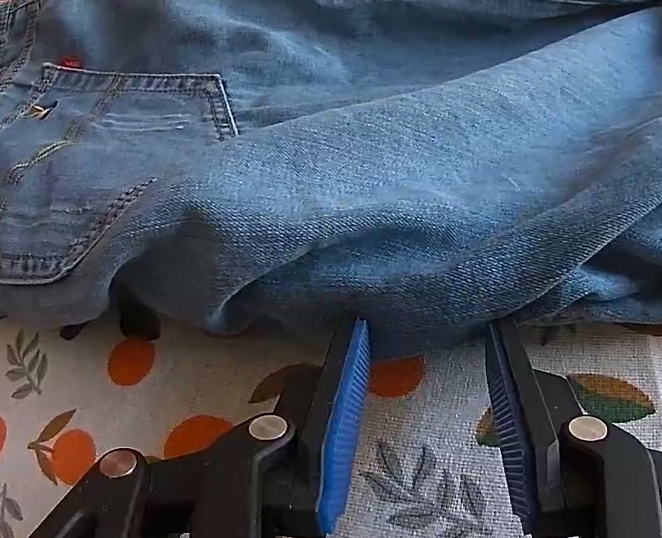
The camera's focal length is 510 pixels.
What's the camera's distance to the jeans at (430, 138)? [inches] Approx. 6.0 in
Is point (541, 2) at a shallower depth than point (63, 239)? Yes or no? No
Is point (634, 378) more than 3 in from where the picture was taken? Yes or no? Yes
Given point (195, 204) and point (132, 177), return the one closer to the camera. Point (195, 204)
Distance of point (418, 104) from camera < 12 in? Yes or no? Yes
What is the depth value of point (174, 400)? [inches] Approx. 6.6 in
